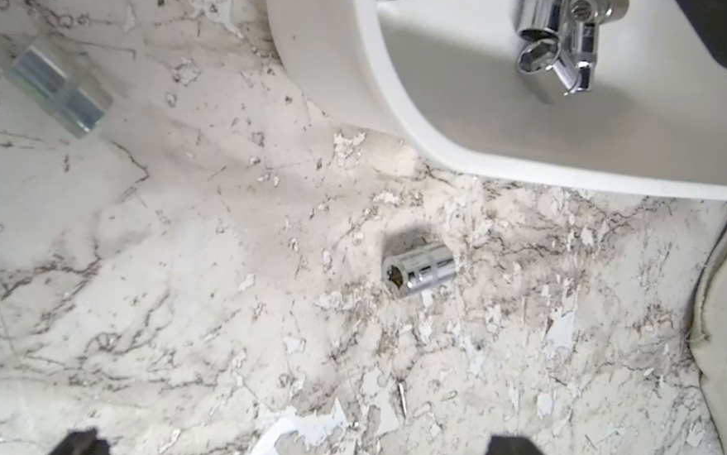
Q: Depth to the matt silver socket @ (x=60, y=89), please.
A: 12.9 cm.
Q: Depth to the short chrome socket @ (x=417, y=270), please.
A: 22.6 cm.
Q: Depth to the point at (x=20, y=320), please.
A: 14.6 cm.
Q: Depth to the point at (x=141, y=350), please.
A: 17.0 cm.
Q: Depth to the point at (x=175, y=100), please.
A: 16.1 cm.
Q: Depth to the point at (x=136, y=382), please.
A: 17.1 cm.
